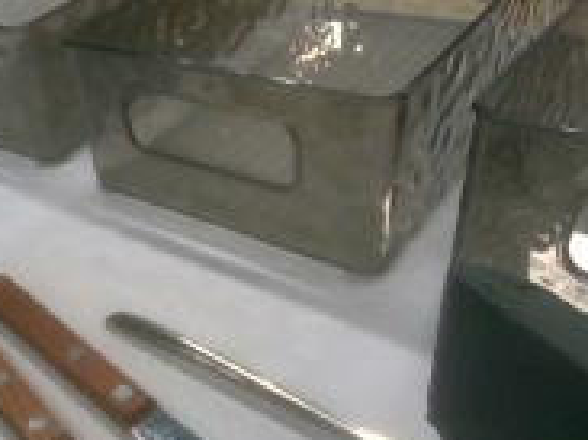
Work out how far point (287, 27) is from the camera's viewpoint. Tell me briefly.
Around 47.3 centimeters.
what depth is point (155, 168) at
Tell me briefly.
I'd say 30.6 centimeters.
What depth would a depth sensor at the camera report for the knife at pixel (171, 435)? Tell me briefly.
About 21.2 centimeters from the camera.
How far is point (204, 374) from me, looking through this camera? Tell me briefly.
About 24.2 centimeters.
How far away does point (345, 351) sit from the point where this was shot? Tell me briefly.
I'd estimate 25.1 centimeters.
